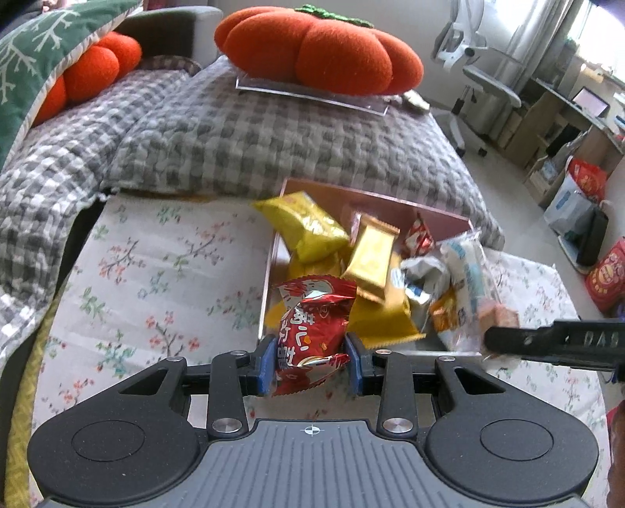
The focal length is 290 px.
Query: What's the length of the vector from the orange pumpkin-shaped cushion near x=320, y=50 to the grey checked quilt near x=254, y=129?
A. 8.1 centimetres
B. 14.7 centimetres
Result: B
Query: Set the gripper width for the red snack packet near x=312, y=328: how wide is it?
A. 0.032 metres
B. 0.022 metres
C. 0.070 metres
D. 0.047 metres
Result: A
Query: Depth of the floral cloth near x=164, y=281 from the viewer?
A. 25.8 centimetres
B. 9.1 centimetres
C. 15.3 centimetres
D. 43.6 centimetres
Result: A
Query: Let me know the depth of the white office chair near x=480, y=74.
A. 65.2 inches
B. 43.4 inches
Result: B
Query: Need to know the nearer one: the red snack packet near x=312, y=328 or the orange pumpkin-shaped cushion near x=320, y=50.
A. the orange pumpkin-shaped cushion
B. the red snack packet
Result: B
